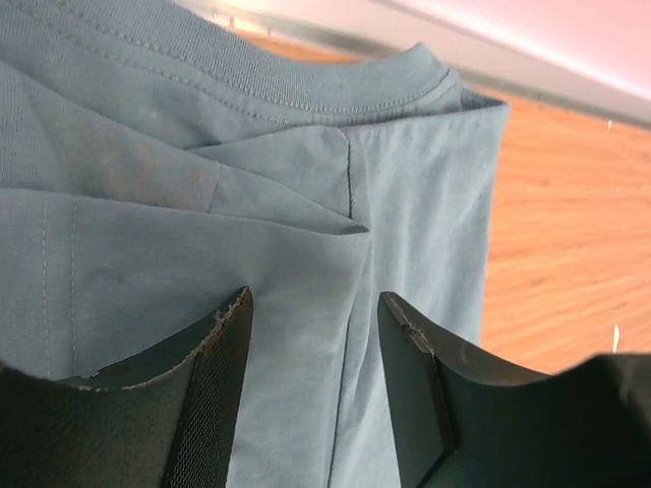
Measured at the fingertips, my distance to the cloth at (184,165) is 2.6 in.
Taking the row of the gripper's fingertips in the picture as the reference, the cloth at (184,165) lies above it.
